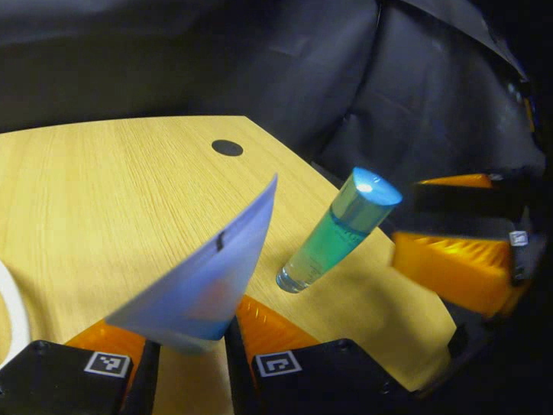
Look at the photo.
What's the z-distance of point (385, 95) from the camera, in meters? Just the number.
0.520

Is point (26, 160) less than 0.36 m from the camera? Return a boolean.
true

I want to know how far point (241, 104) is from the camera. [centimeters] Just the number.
44.6

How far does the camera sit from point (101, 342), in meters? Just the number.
0.067

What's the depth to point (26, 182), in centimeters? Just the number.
15.8

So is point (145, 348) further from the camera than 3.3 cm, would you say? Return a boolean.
true

